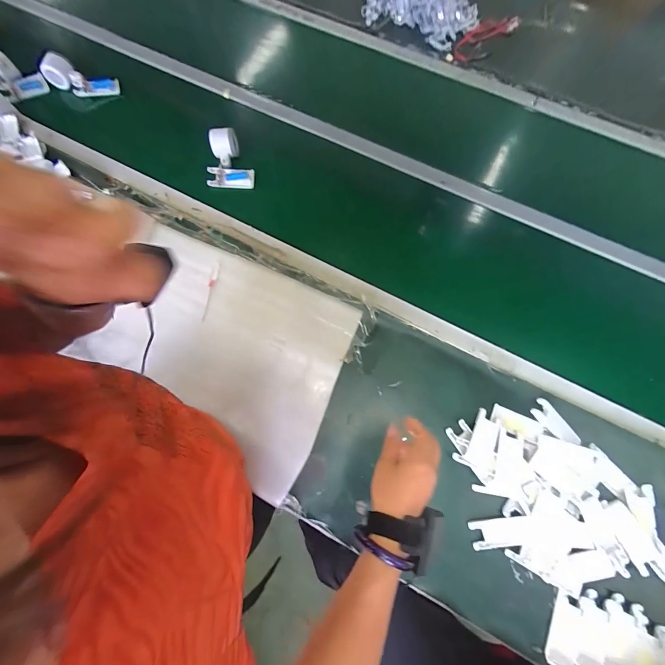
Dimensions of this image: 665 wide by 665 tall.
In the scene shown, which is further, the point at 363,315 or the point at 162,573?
the point at 363,315

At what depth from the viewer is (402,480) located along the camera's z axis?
13.85 inches

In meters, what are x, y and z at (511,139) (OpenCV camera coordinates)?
(0.555, -0.598, 0.950)

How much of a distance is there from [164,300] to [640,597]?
0.956 metres

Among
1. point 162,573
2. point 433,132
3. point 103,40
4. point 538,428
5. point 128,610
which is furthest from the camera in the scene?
point 433,132

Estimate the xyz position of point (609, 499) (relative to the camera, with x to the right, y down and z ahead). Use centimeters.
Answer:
(47.1, 28.4, 52.0)

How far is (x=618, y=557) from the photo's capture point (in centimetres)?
49.2

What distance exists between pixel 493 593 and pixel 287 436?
1.330 ft

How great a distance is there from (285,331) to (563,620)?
25.56 inches

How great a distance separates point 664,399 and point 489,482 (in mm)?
467

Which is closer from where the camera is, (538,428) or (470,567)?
(470,567)

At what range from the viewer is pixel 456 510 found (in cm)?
52.1

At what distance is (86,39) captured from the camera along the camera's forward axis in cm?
80.1

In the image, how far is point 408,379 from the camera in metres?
0.590

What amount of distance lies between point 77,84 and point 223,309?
704 millimetres

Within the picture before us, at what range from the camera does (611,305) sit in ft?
2.222

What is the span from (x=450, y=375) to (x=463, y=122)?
867 mm

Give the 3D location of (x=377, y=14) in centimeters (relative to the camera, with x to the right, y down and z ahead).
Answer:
(13.5, -96.4, 92.6)

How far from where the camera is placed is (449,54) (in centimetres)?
84.5

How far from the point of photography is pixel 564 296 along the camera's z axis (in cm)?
70.6

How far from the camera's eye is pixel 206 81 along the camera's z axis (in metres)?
0.780

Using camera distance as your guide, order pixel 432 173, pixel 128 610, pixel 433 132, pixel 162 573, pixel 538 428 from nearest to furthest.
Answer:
pixel 128 610 → pixel 162 573 → pixel 538 428 → pixel 432 173 → pixel 433 132

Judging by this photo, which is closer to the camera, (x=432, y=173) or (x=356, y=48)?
(x=432, y=173)
